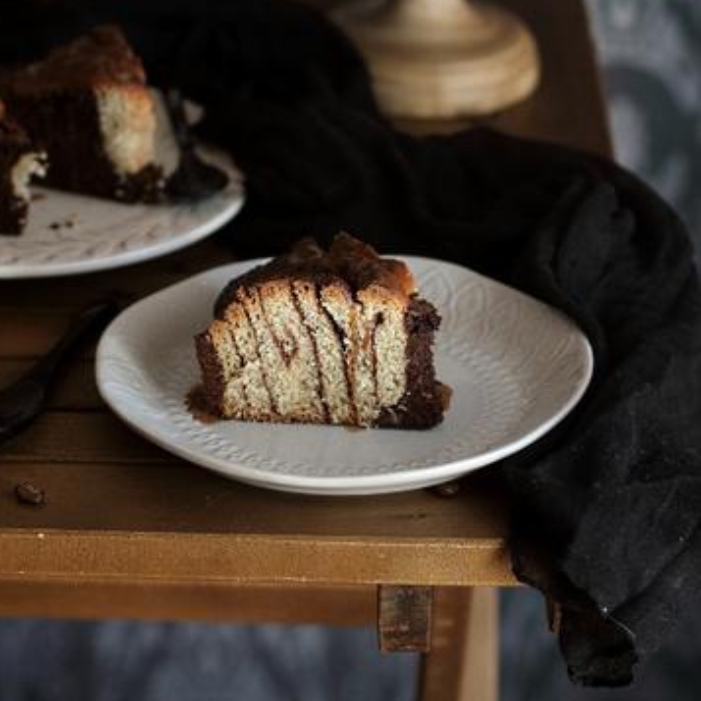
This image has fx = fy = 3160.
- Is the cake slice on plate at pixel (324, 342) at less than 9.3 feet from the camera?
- Yes
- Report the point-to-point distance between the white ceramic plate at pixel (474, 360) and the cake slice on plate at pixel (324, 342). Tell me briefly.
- 0.2 feet
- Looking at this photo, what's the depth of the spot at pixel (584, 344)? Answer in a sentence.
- The depth is 4.2 feet.
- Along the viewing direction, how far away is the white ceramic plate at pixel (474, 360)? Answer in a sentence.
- It's 4.3 feet away.
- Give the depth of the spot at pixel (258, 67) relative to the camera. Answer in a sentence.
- Its depth is about 5.1 feet.
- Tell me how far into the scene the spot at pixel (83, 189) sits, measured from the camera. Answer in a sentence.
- I'd say 4.7 feet.
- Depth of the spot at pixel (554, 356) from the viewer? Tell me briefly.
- 4.2 feet.
